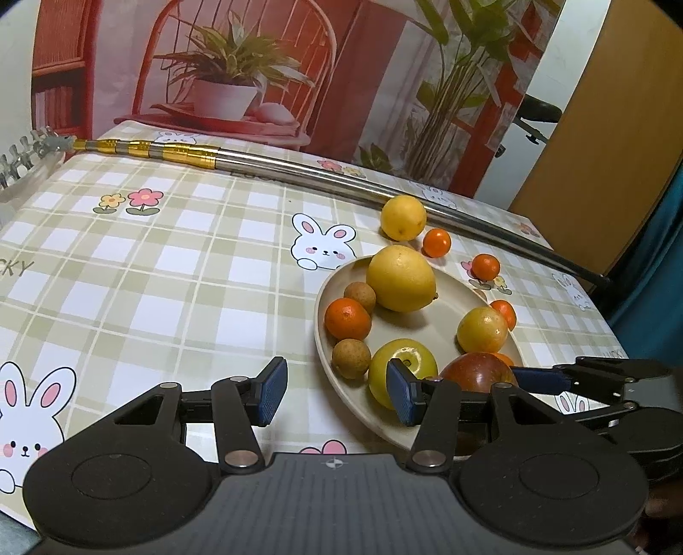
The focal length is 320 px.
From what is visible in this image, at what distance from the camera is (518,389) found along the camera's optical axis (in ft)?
0.28

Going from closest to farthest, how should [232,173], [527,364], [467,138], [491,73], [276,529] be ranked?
1. [276,529]
2. [527,364]
3. [232,173]
4. [491,73]
5. [467,138]

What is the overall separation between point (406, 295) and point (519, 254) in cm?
36.1

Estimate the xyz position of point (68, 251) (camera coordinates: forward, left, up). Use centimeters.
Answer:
(21.2, 24.0, 3.4)

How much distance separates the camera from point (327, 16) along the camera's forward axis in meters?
0.47

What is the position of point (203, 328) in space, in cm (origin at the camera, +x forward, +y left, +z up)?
(21.5, 9.4, -2.8)

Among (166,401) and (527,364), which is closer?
(166,401)

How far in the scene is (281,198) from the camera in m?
0.37

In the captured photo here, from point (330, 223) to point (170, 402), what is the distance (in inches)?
12.04

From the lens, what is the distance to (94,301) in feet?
0.63

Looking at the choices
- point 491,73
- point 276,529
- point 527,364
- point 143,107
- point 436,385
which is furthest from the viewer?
point 491,73

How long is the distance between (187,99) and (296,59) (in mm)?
246

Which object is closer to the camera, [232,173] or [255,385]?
[255,385]

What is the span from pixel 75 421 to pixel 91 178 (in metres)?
0.30

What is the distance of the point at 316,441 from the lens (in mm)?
183

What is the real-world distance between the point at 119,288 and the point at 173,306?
0.05 m

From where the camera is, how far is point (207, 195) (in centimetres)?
33.2

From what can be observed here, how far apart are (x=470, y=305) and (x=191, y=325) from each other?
257 mm

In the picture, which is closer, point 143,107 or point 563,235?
point 143,107

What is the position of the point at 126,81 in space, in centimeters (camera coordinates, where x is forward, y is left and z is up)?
(46.3, 44.5, 44.3)

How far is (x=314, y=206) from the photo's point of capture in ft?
1.25

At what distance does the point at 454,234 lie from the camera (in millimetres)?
450

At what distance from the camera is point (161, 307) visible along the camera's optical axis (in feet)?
0.70
